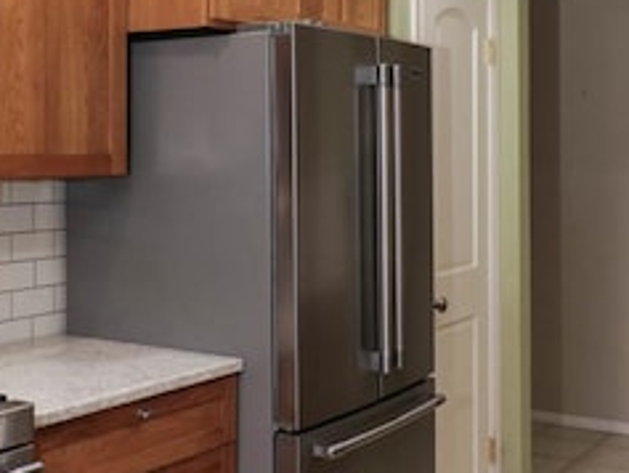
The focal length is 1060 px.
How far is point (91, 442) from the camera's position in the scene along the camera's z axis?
2.26m

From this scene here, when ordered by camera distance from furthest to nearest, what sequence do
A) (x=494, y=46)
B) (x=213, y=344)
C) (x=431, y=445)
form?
1. (x=494, y=46)
2. (x=431, y=445)
3. (x=213, y=344)

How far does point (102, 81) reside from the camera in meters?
2.68

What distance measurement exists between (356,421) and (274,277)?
0.49 m

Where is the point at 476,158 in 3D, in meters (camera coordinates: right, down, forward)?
(0.57, -0.28, 3.72)

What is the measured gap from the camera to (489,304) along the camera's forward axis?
384 centimetres

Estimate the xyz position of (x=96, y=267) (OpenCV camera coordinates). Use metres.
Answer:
(-0.59, 0.08, 2.90)

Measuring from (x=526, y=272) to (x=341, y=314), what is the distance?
57.3 inches

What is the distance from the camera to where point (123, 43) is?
2.75m

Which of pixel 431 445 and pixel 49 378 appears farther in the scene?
pixel 431 445

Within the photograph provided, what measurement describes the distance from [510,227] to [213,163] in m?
1.56

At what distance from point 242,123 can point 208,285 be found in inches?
16.5

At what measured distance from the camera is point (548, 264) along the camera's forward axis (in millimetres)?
5271

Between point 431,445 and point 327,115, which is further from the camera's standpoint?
point 431,445

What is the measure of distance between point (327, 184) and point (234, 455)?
28.1 inches

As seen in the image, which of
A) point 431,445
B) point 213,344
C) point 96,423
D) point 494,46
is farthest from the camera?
point 494,46

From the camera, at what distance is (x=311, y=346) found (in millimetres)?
2617

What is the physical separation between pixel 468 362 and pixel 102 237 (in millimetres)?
1475

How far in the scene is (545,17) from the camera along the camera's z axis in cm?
512

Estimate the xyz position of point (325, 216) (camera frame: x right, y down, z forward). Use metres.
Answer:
(0.03, -0.05, 2.65)

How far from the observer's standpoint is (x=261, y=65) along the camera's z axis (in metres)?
2.56

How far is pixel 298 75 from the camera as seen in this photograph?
2.55m

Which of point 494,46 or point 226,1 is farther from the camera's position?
point 494,46
